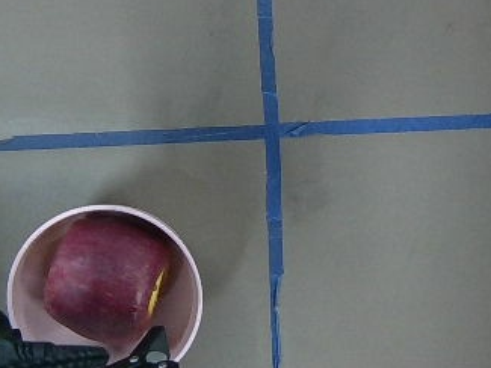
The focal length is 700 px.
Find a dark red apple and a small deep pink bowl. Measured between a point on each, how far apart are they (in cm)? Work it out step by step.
Dark red apple: pixel (111, 263), depth ≈ 41.6 cm
Small deep pink bowl: pixel (179, 311), depth ≈ 44.3 cm
Difference in the image plane ≈ 5.0 cm
Depth difference = 44.3 - 41.6 = 2.7 cm
Straight-line distance = sqrt(difference in the image plane^2 + depth difference^2) = sqrt(5.0^2 + 2.7^2) = 5.7 cm
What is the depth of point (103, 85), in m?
0.46
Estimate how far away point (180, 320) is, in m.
0.44
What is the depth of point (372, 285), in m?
0.49
